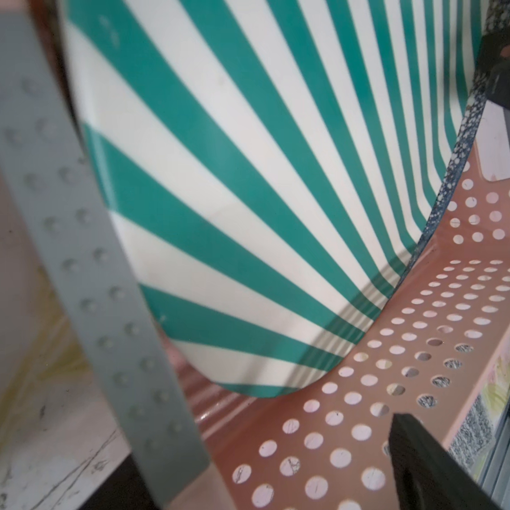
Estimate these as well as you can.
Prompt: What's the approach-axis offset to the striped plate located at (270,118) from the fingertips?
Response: 3.9 cm.

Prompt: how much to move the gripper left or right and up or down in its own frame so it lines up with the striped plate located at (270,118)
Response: 0.5 cm left / 8.3 cm up.

